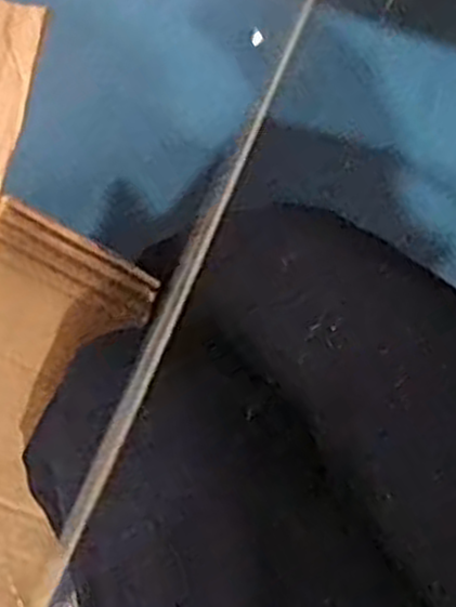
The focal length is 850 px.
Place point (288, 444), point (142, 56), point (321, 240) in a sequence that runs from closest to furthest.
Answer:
point (288, 444), point (321, 240), point (142, 56)

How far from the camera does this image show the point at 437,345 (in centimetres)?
60.5

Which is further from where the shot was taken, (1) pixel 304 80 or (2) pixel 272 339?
(1) pixel 304 80

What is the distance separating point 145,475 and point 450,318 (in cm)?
24.3

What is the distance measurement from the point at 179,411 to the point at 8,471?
18.6 centimetres

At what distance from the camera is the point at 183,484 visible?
52.4 cm

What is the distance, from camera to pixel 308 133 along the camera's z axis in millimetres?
1209

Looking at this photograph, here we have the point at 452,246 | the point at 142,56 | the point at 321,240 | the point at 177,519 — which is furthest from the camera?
the point at 142,56

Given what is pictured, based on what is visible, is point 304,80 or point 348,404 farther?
point 304,80

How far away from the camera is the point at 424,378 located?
1.961 ft

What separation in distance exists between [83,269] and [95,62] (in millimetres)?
807

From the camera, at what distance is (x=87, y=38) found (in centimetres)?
141.0

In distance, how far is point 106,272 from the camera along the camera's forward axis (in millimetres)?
721

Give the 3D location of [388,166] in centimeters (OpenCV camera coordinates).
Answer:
(22.7, -19.6, 120.6)

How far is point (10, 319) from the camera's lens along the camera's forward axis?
26.53 inches

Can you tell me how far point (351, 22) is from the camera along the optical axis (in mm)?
1232

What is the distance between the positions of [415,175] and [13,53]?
0.683 meters

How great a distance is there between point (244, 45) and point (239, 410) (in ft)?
2.827

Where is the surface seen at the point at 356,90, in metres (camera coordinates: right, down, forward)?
(0.188, -0.310, 1.221)

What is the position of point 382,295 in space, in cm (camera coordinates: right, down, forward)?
(11.1, -0.7, 62.0)

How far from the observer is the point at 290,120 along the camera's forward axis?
1215 mm

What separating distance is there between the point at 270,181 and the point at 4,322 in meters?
0.615

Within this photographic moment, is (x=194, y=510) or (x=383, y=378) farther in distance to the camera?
(x=383, y=378)
